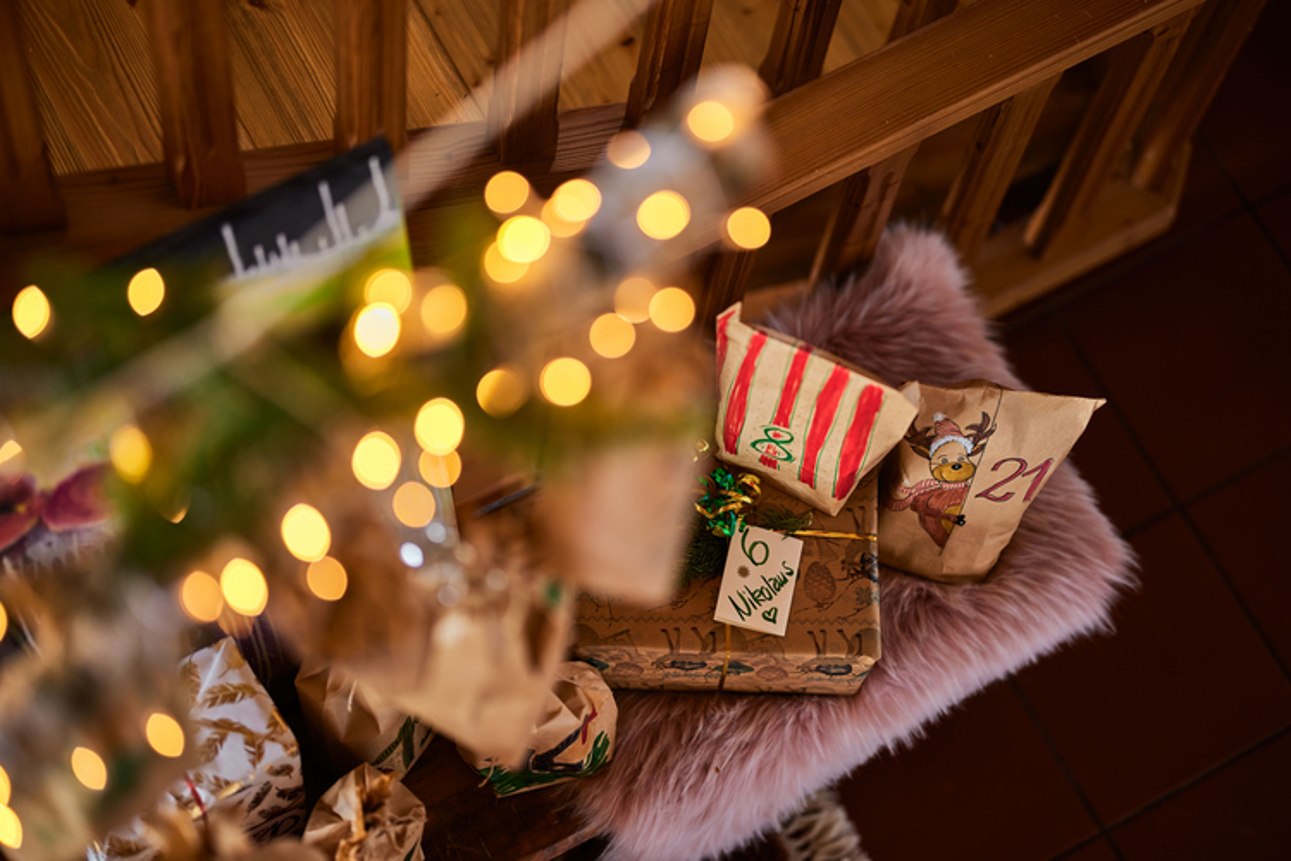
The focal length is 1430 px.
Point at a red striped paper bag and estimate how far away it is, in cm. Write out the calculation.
Pixel: (801, 414)
Edges: (718, 355), (875, 465)
Span in pixels = sqrt((875 - 718)**2 + (465 - 355)**2) = 192 px
Actual span ~ 12.6 cm
Distance from the camera = focal length * actual span / span in pixels = 1430 * 12.6 / 192 = 93.8 cm
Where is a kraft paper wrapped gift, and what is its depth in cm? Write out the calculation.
Pixel: (749, 655)
Edges: (598, 668), (877, 586)
Span in pixels = sqrt((877 - 598)**2 + (668 - 586)**2) = 291 px
Actual span ~ 19.6 cm
Distance from the camera = focal length * actual span / span in pixels = 1430 * 19.6 / 291 = 96.3 cm
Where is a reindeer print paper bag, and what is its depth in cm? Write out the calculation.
Pixel: (971, 474)
Edges: (890, 565), (1040, 395)
Span in pixels = sqrt((1040 - 890)**2 + (565 - 395)**2) = 227 px
Actual span ~ 15.5 cm
Distance from the camera = focal length * actual span / span in pixels = 1430 * 15.5 / 227 = 97.6 cm
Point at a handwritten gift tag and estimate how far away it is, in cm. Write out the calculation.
Pixel: (759, 581)
Edges: (749, 629), (768, 529)
Span in pixels = sqrt((768 - 749)**2 + (629 - 529)**2) = 102 px
Actual span ~ 6.9 cm
Distance from the camera = focal length * actual span / span in pixels = 1430 * 6.9 / 102 = 96.7 cm
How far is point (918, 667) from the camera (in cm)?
102.2
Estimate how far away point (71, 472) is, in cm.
57.5
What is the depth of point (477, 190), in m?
0.79
